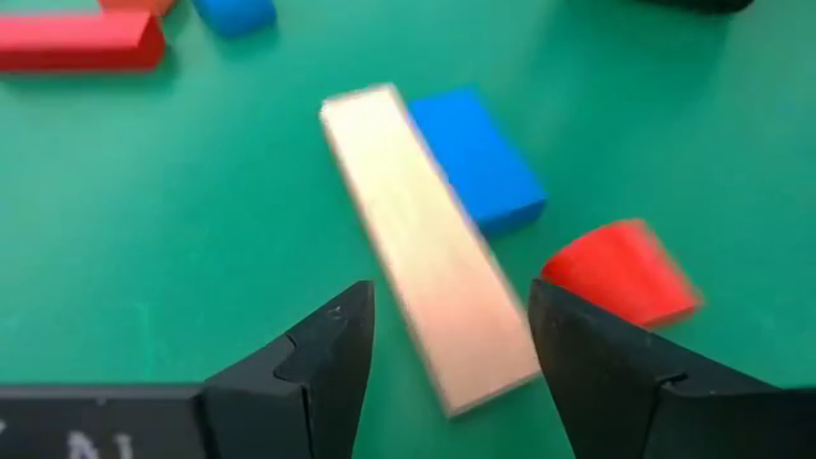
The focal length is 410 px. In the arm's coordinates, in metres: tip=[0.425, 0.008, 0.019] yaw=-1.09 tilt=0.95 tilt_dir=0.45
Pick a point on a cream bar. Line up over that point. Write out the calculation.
Cream bar: pixel (427, 246)
Spot straight below the gripper: (447, 315)
Offset right in the picture ~ -0.005 m
Offset up in the picture ~ 0.021 m
Picture right, in the arm's axes = (cos(yaw), sin(yaw)) = (cos(-1.09), sin(-1.09)) = (0.462, -0.887)
Picture up, in the arm's axes = (-sin(yaw), cos(yaw)) = (0.887, 0.462)
Move = offset right * picture right + offset up * picture up = -0.005 * (0.462, -0.887) + 0.021 * (0.887, 0.462) = (0.016, 0.014) m
New position = tip + move = (0.425, 0.008) + (0.016, 0.014) = (0.441, 0.022) m
Length of the move = sqrt(0.016**2 + 0.014**2) = 0.021 m
Lined up before moving (within 0.02 m)? 0.021 >= 0.02, so no
